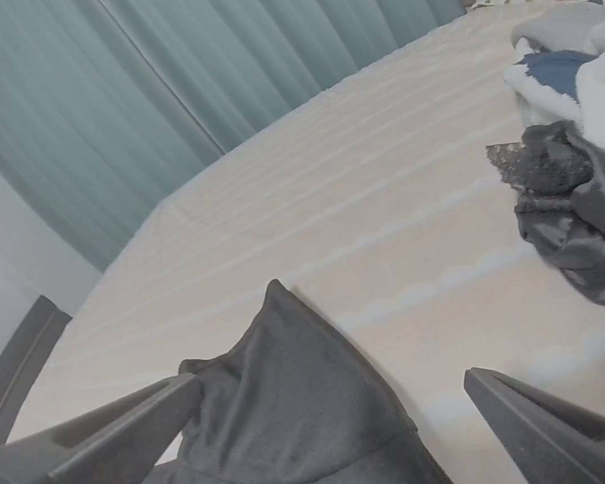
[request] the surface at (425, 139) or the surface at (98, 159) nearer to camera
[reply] The surface at (425, 139), I think.
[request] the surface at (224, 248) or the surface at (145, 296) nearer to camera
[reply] The surface at (224, 248), I think.
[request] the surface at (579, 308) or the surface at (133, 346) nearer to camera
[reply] The surface at (579, 308), I think.
